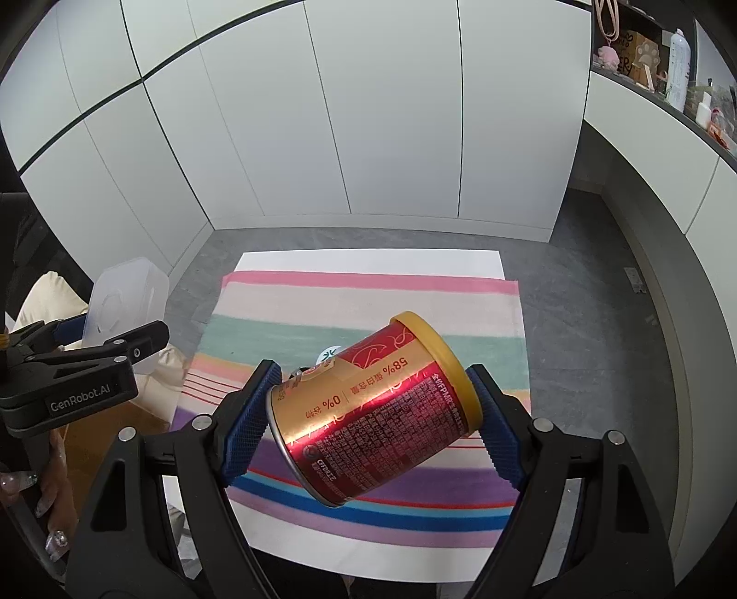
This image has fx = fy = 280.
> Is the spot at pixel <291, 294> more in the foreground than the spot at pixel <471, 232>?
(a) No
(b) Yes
(b) Yes
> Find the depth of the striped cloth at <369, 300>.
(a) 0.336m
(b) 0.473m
(b) 0.473m
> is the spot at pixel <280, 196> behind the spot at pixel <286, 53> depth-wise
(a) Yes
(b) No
(a) Yes
